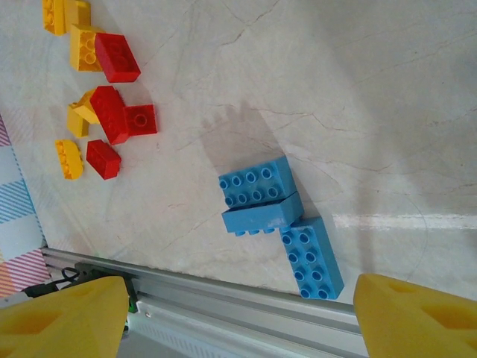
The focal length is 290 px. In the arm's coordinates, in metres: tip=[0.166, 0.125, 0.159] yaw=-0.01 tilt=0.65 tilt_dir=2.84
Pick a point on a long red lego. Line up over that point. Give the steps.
Long red lego: at (120, 66)
Spot straight below the gripper: (362, 179)
Offset right in the image ≈ -0.244 m
Offset up in the image ≈ 0.091 m
Image right, in the arm's axes = (cos(yaw), sin(yaw)) = (cos(-0.01), sin(-0.01)) = (1.000, -0.010)
Image up, in the arm's axes = (-sin(yaw), cos(yaw)) = (0.010, 1.000)
Move = offset right × image right + offset up × image up = -0.244 × (1.000, -0.010) + 0.091 × (0.010, 1.000) = (-0.243, 0.093) m
Target = tip + move = (0.166, 0.125) + (-0.243, 0.093) = (-0.077, 0.218) m
Length of the move = √((-0.243)² + 0.093²) = 0.260 m
Lined up to begin with (within 0.02 m)? 0.260 ≥ 0.02, so no
